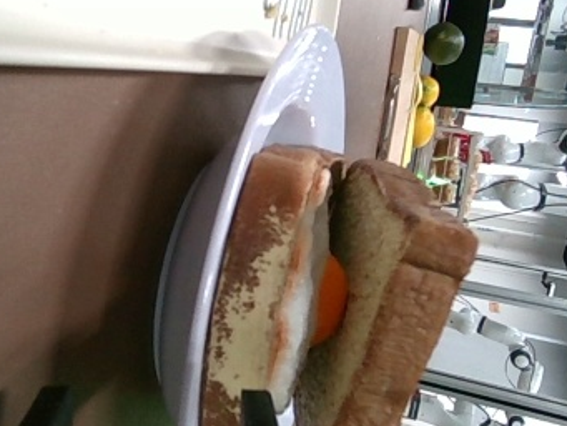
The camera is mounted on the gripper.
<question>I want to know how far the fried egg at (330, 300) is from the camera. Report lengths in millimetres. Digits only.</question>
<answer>237</answer>
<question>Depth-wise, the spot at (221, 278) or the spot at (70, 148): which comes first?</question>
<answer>spot at (70, 148)</answer>
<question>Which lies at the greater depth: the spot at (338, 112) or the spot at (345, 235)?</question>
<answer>spot at (338, 112)</answer>
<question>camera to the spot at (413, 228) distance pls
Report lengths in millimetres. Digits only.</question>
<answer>192</answer>
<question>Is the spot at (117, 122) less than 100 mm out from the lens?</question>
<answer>no</answer>
